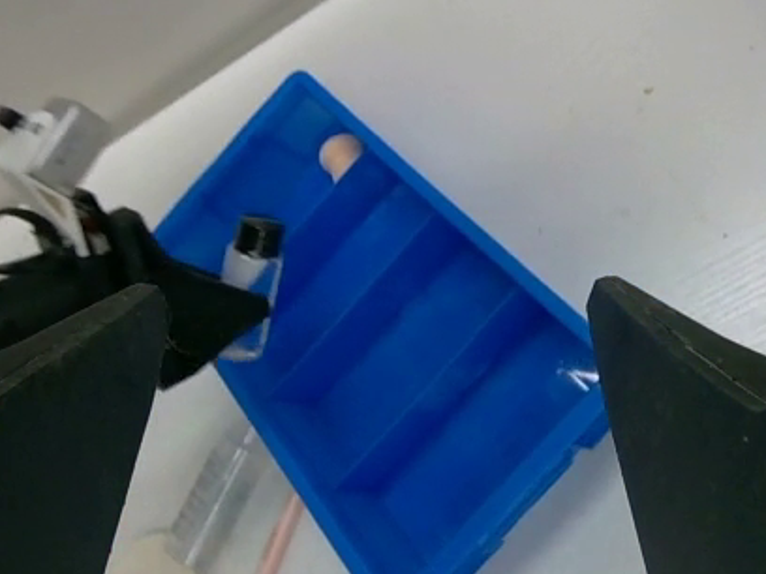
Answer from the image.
(1) How far away from the viewer does the blue tray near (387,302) sit? I need it in cm. Answer in a sentence.
Solution: The estimated depth of the blue tray from the camera is 53.2 cm.
